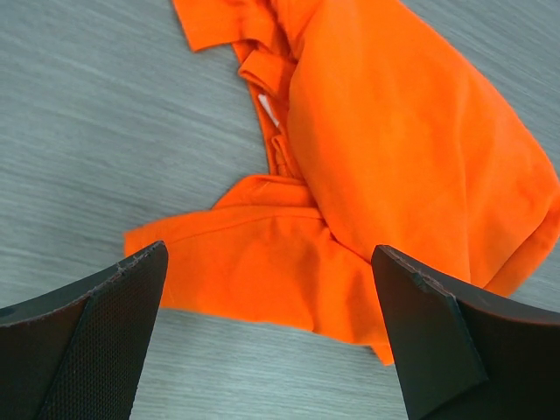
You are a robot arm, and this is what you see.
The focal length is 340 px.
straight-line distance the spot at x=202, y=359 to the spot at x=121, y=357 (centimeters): 11.8
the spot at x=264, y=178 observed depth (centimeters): 23.3
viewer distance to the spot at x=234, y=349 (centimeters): 22.0
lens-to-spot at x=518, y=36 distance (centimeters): 34.2
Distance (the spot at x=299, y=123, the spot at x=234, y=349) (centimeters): 15.1
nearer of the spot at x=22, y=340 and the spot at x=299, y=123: spot at x=22, y=340
